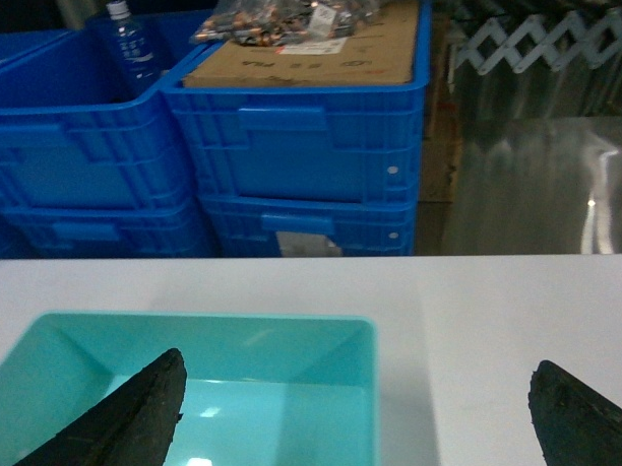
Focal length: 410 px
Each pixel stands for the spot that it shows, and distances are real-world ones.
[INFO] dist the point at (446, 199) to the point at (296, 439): 31 inches.
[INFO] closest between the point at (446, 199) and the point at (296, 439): The point at (296, 439).
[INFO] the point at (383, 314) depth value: 18 inches.
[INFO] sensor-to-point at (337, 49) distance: 23 inches.
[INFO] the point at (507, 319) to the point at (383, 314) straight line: 5 inches.
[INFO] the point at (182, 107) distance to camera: 20 inches.
